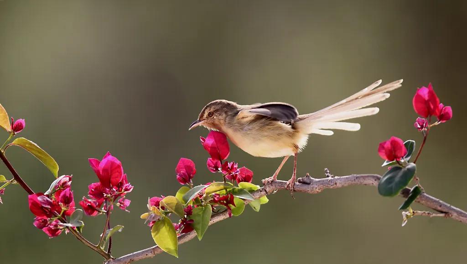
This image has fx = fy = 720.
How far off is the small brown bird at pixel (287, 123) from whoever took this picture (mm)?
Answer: 424 millimetres
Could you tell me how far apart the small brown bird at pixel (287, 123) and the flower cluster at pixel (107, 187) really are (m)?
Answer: 0.137 metres
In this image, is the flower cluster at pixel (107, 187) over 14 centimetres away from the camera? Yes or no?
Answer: yes
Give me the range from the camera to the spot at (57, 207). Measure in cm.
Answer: 32.3 centimetres
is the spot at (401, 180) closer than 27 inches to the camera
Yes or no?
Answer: yes
